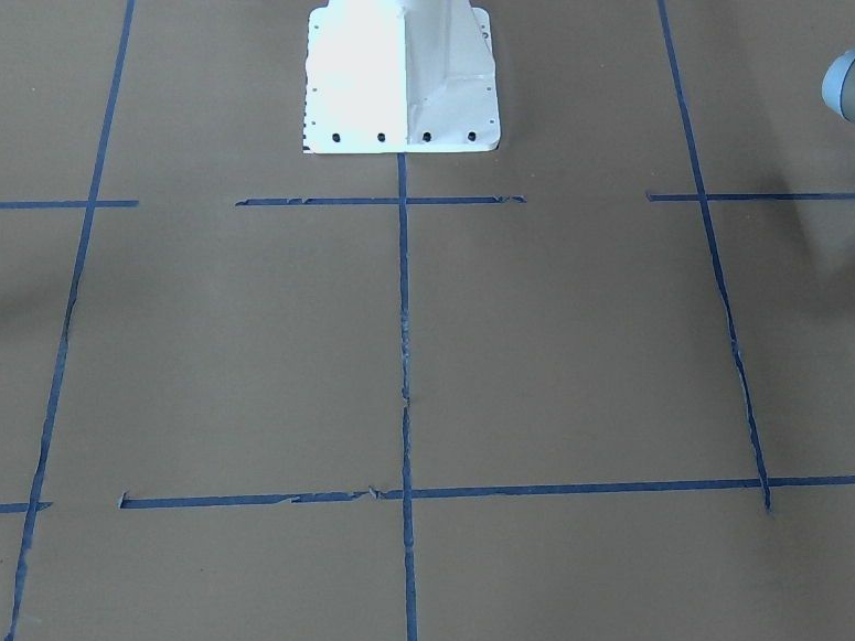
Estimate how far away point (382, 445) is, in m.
0.857
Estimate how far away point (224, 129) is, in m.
1.032
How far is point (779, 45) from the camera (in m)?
1.142
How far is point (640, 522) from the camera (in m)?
0.836
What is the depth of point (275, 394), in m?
0.878
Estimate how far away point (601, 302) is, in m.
0.950
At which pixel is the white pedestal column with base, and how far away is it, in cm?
(382, 76), 99.5 cm
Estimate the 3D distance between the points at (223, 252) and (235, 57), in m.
0.331
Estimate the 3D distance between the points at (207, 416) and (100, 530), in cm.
16.3
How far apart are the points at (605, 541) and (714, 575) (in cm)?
12.1
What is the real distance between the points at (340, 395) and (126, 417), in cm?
24.0
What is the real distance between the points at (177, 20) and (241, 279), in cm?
46.6
